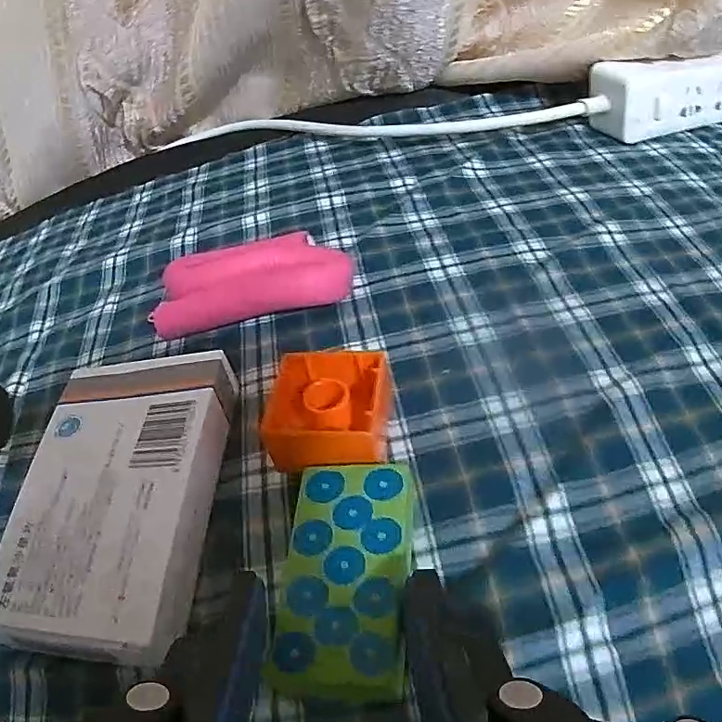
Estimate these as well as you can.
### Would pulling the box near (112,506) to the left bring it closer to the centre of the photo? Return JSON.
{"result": "no"}

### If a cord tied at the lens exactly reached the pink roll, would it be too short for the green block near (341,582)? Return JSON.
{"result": "no"}

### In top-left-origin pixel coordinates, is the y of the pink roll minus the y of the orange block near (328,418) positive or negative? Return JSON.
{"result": "negative"}

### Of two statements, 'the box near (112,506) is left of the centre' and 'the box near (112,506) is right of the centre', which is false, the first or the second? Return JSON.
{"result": "the second"}

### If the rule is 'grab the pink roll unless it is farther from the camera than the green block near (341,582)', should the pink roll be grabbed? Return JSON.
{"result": "no"}

